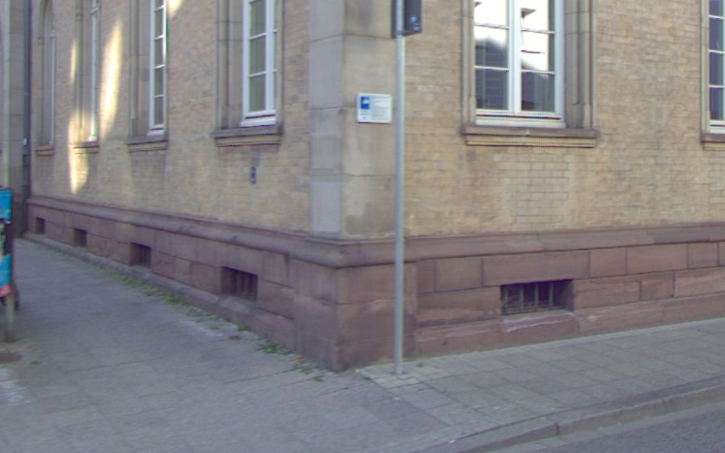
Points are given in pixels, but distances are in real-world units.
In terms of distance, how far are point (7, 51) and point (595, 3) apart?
12.8 metres

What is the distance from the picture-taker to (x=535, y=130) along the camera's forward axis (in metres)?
7.42

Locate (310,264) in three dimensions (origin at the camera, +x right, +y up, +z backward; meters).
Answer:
(-0.40, -0.27, -6.51)

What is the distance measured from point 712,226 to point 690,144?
85 centimetres

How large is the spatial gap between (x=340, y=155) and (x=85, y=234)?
7.40 m

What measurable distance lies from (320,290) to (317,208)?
2.04ft

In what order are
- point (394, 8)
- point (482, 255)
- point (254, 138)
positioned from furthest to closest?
point (254, 138)
point (482, 255)
point (394, 8)

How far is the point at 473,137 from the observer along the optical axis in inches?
279

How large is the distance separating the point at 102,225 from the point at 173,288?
307 centimetres

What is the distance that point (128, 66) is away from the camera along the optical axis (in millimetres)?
11059

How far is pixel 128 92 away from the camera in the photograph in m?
11.1

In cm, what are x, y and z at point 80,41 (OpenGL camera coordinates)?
(-452, 285, -1355)

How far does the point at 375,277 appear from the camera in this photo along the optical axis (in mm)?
6519

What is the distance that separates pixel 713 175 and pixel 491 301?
126 inches

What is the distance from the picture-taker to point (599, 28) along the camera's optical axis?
7780 mm

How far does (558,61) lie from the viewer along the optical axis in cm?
781

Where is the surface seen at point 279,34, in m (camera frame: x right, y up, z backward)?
(-0.72, 1.59, -7.22)

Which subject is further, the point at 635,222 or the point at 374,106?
the point at 635,222

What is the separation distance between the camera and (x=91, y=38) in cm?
1356

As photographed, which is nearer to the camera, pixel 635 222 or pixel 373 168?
pixel 373 168

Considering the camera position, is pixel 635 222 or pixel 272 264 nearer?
pixel 272 264

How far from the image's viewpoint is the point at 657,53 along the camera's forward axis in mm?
8179

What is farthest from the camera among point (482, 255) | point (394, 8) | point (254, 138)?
point (254, 138)
